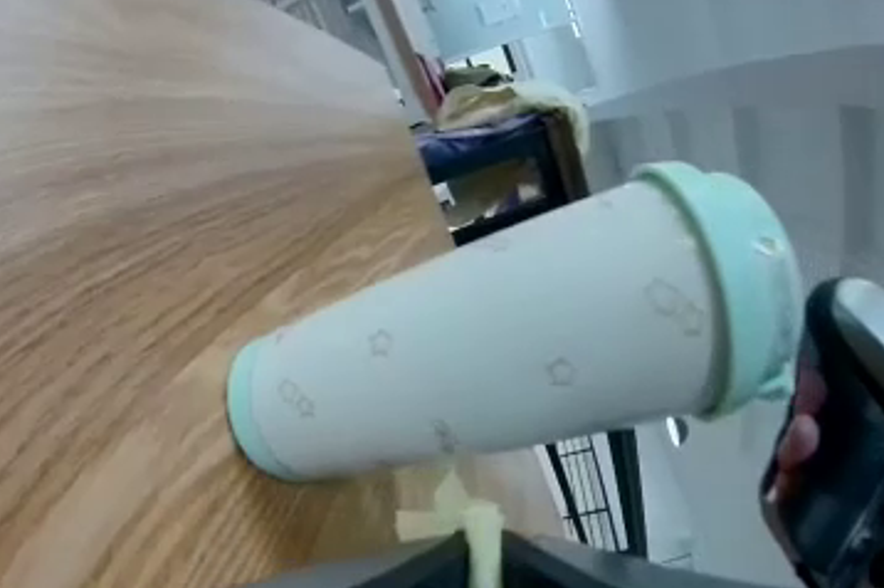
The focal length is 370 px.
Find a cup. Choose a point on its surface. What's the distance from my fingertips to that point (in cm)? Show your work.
Where the fingertips would meet: at (497, 520), depth ≈ 11.0 cm
Cup: at (500, 361), depth ≈ 9.9 cm
Forward = object depth - fingertip depth = 9.9 - 11.0 = -1.1 cm
Right of the fingertips ≈ -0.1 cm
Down from the fingertips ≈ -5.0 cm
Straight-line distance = √(forward² + right² + down²) = √((-1.1)² + (-0.1)² + (-5.0)²) = 5.1 cm
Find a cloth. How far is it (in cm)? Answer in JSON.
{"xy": [524, 102], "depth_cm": 61.4}
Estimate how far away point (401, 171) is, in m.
0.435
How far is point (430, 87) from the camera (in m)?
0.844
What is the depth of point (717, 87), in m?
1.653
